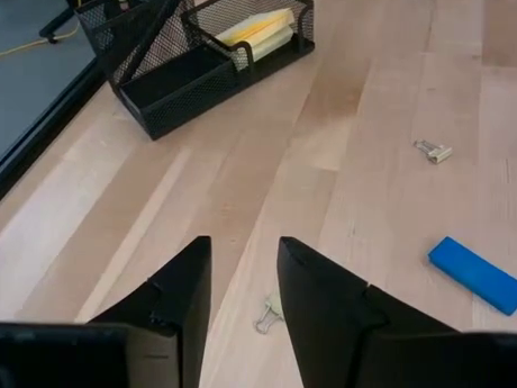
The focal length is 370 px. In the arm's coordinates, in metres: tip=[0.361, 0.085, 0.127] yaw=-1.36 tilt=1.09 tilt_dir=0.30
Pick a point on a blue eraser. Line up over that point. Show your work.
Blue eraser: at (477, 275)
Spot straight below the gripper: (264, 379)
Gap right in the picture ≈ 0.133 m
Gap up in the picture ≈ 0.048 m
Picture right, in the arm's axes = (cos(yaw), sin(yaw)) = (cos(-1.36), sin(-1.36)) = (0.209, -0.978)
Picture up, in the arm's axes = (-sin(yaw), cos(yaw)) = (0.978, 0.209)
Move = gap right × picture right + gap up × picture up = 0.133 × (0.209, -0.978) + 0.048 × (0.978, 0.209) = (0.075, -0.120) m
New position = tip + move = (0.361, 0.085) + (0.075, -0.120) = (0.436, -0.035) m
Distance to move = √(0.075² + (-0.120)²) = 0.142 m
Already lined up (within 0.02 m)? 0.142 ≥ 0.02, so no
